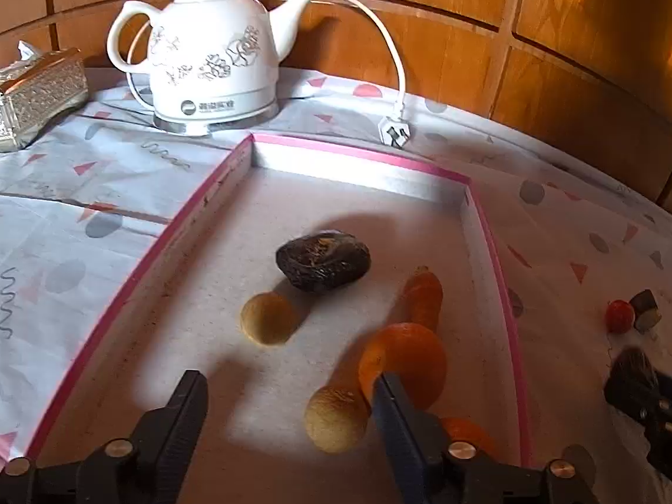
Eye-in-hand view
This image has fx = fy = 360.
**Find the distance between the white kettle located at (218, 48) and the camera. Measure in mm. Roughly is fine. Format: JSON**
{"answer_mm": 295}

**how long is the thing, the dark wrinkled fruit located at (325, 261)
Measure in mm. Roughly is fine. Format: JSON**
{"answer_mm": 47}

